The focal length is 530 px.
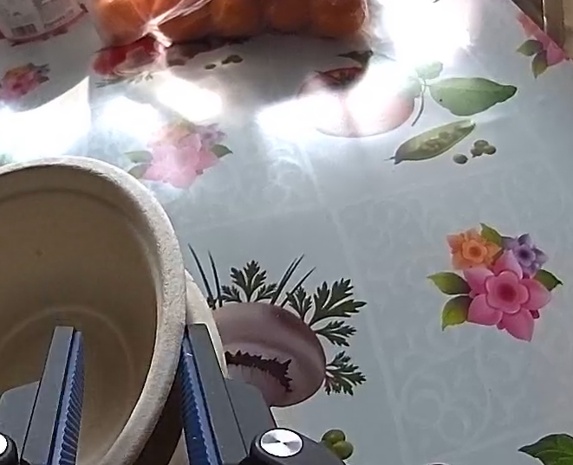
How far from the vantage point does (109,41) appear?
1.184 feet

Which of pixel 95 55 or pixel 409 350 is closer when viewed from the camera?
pixel 409 350

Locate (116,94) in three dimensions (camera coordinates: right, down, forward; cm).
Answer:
(-11.0, -9.2, 33.1)

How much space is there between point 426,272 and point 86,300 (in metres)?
0.138

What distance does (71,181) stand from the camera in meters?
0.160

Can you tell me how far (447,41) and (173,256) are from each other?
0.274 meters

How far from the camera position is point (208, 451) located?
0.080m

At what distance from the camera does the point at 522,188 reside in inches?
9.68

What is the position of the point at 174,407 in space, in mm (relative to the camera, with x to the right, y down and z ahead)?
(-24, 40, 114)

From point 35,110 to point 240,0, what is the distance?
162mm

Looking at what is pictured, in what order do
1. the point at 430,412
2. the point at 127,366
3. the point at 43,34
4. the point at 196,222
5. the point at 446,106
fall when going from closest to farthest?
the point at 127,366
the point at 430,412
the point at 196,222
the point at 446,106
the point at 43,34

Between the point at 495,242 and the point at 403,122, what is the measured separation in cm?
8.9

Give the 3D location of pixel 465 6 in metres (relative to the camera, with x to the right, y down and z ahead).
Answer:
(0.132, -0.147, 0.330)

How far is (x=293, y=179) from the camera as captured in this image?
0.264 m

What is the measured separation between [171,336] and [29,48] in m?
0.390

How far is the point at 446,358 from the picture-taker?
19.7 cm

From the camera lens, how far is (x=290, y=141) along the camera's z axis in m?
0.282

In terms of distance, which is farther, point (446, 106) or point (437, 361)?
point (446, 106)

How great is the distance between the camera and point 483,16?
1.041ft

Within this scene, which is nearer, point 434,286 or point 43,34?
point 434,286

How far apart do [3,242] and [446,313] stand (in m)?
0.172

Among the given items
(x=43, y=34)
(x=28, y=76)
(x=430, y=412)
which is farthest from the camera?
(x=43, y=34)

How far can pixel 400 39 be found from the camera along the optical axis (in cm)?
33.9
